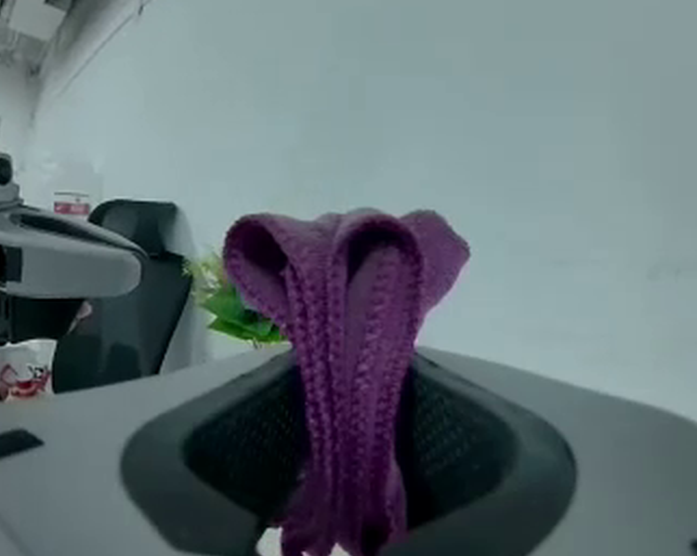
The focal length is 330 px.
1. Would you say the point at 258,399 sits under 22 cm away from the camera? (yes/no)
yes
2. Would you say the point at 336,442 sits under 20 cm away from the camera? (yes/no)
yes
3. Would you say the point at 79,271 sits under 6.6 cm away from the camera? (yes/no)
no
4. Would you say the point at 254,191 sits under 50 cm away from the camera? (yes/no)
no
